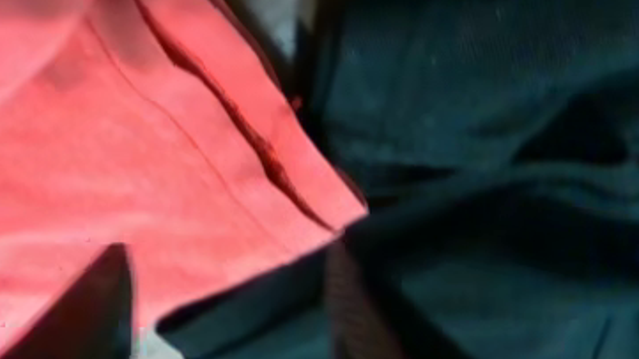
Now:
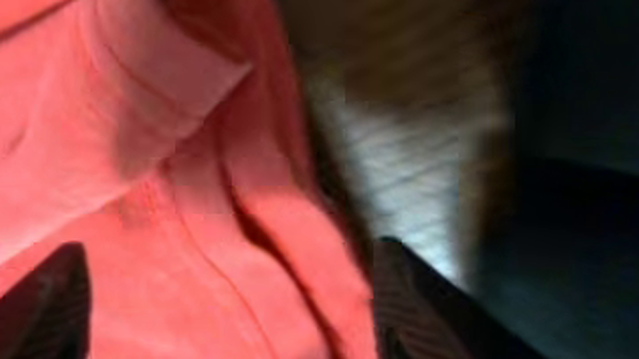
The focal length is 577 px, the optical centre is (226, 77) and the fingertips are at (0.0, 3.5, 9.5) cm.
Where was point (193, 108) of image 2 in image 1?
out of view
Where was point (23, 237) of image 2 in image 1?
out of view
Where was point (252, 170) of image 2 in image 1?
[166, 1]
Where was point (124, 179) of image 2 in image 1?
[53, 40]
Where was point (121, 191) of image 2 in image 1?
[51, 53]
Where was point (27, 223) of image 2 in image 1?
out of view
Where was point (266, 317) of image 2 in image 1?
[203, 138]
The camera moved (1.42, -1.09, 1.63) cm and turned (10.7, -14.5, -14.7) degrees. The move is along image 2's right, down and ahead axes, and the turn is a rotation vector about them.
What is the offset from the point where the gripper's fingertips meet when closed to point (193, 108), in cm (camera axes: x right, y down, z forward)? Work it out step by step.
In image 1: out of view, so can't triangulate
Estimated depth ≈ 10.8 cm
Right of the camera = (x - centre x) * depth / focal length = (193 - 226) * 10.8 / 577 = -0.6 cm
Down from the camera = (y - centre y) * depth / focal length = (108 - 77) * 10.8 / 577 = 0.6 cm
Offset = (right, down, depth) - fingertips = (-0.6, 0.6, 10.8) - (0.0, 3.5, 9.5) = (-0.6, -2.9, 1.3) cm
Would closing now pinch that exact spot? no
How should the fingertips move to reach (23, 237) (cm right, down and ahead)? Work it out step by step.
In image 1: out of view, so can't triangulate
Estimated depth ≈ 13.2 cm
Right of the camera = (x - centre x) * depth / focal length = (23 - 226) * 13.2 / 577 = -4.6 cm
Down from the camera = (y - centre y) * depth / focal length = (237 - 77) * 13.2 / 577 = 3.7 cm
Offset = (right, down, depth) - fingertips = (-4.6, 3.7, 13.2) - (0.0, 3.5, 9.5) = (-4.6, 0.2, 3.7) cm
Would closing now pinch that exact spot? no
